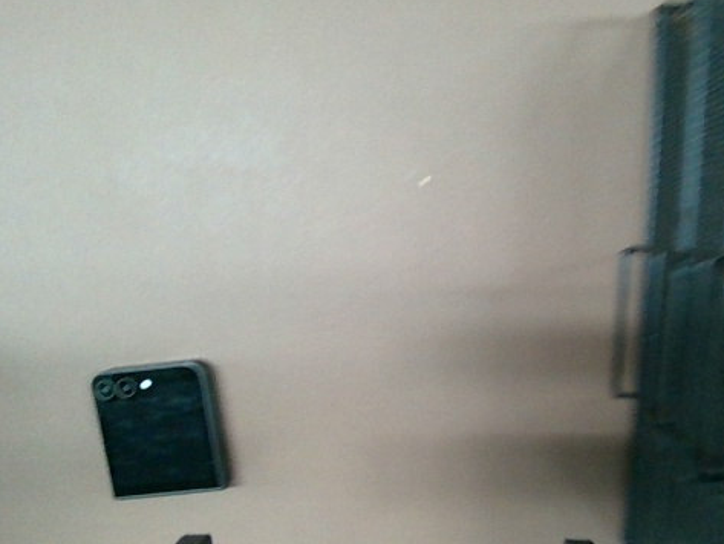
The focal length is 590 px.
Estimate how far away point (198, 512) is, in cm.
39.1
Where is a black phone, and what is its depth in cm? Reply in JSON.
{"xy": [158, 408], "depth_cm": 37.1}
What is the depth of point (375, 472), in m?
0.38
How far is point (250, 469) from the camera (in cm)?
38.5
